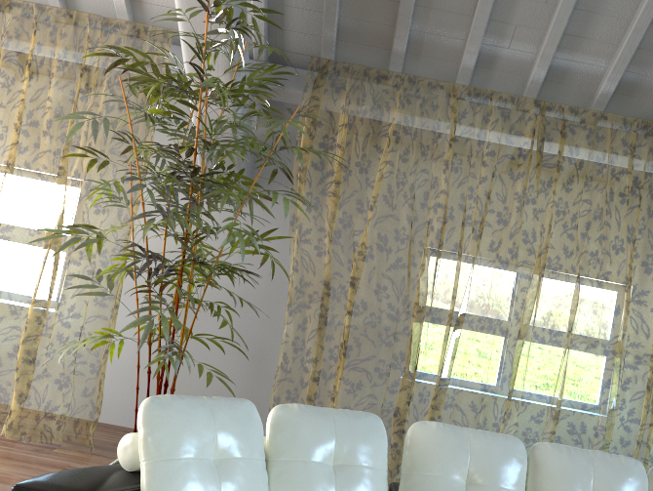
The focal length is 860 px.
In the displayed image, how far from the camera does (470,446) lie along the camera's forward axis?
129 inches

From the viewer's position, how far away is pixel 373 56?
5.34 meters

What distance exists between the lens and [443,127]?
11.2 metres

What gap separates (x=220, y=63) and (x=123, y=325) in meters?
2.19

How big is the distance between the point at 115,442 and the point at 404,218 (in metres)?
6.40

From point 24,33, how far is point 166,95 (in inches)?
386

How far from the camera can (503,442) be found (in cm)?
330

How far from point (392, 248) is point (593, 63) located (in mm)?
6387

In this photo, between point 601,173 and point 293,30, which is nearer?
point 293,30

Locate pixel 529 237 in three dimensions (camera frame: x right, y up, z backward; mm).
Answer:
(2556, 98, -10739)

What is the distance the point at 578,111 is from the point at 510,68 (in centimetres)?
600

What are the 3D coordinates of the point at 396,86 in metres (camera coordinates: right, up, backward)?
(0.94, 2.13, -11.50)

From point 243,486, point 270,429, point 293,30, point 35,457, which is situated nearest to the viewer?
point 243,486

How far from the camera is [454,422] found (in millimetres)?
10392

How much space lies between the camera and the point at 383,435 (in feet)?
10.9

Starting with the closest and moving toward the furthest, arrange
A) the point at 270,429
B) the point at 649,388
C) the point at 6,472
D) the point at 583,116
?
the point at 270,429
the point at 6,472
the point at 583,116
the point at 649,388

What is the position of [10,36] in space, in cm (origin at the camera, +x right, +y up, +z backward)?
(-458, 303, -1279)

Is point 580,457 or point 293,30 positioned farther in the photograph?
point 293,30

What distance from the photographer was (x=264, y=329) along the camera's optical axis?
19.9 ft

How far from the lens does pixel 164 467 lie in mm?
2816

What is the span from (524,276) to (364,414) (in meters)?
7.82

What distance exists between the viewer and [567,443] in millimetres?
10165

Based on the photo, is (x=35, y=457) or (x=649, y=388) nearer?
(x=35, y=457)
